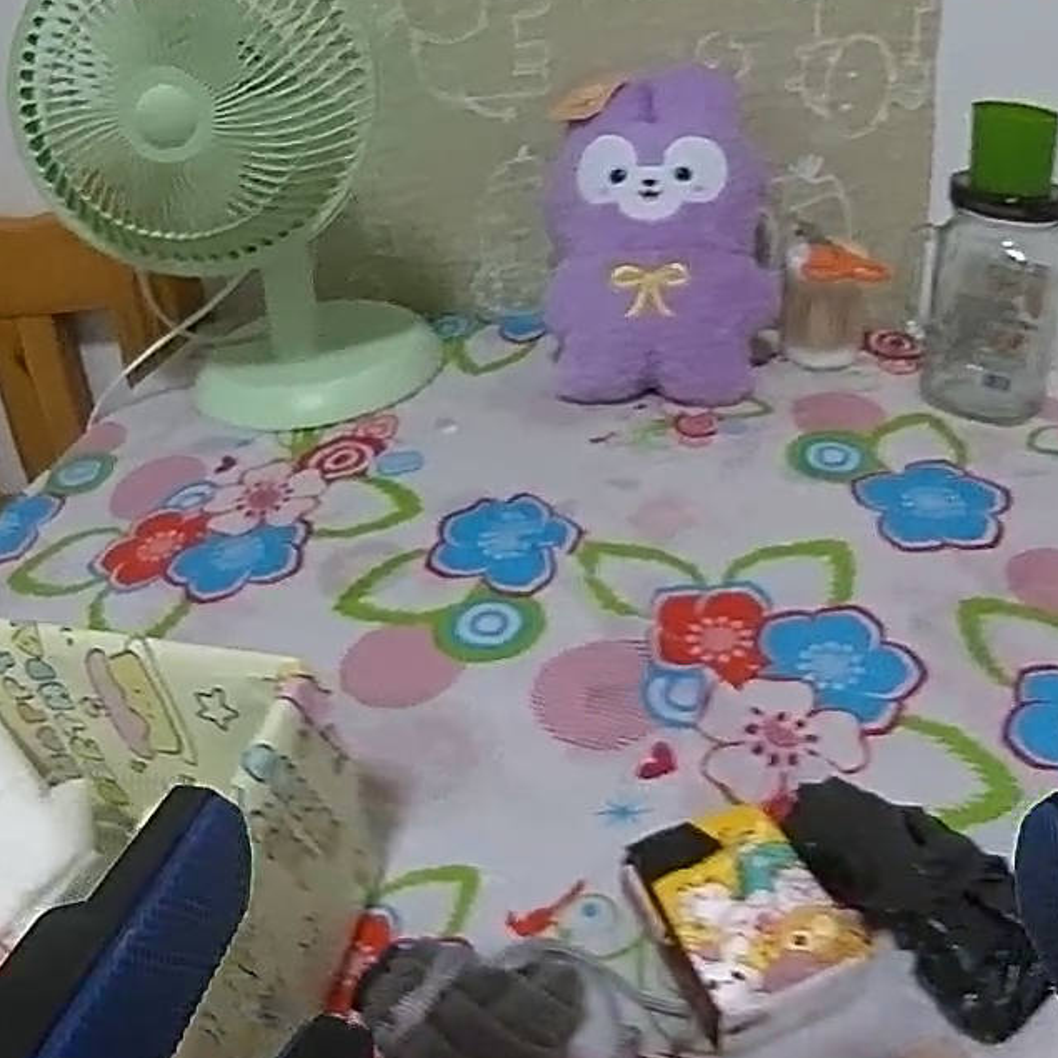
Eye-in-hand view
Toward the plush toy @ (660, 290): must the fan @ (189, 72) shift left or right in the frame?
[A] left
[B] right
B
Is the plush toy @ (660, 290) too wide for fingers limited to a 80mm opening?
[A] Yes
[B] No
A
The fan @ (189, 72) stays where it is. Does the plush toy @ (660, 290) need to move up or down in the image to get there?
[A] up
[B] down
A
